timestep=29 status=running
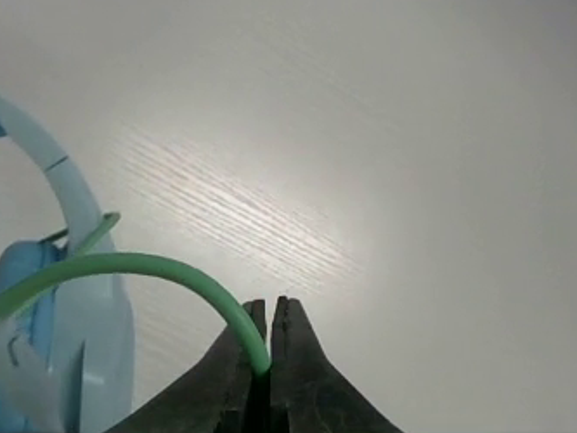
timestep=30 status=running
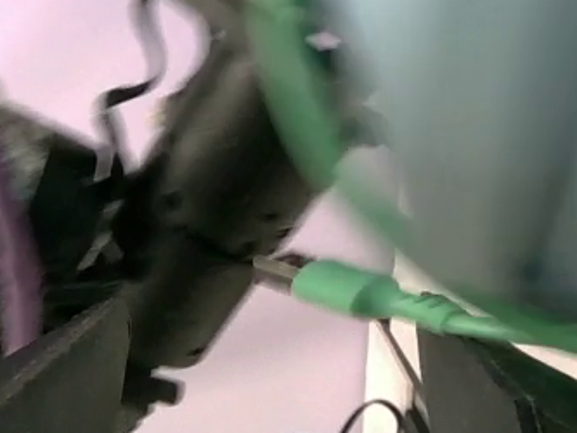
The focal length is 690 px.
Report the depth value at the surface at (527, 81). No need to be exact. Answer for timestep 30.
3 in

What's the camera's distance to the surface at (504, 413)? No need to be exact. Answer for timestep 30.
3 in

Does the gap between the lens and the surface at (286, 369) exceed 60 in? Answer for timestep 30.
nope

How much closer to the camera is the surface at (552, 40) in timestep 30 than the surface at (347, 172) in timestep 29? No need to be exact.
16 in

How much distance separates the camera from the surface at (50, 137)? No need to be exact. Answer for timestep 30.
8 in

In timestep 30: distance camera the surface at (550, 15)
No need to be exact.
3 in

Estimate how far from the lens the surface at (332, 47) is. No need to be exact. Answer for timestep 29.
19 in

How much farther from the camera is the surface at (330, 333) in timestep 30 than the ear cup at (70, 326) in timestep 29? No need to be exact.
21 in

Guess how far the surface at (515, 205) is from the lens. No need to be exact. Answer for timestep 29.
21 in

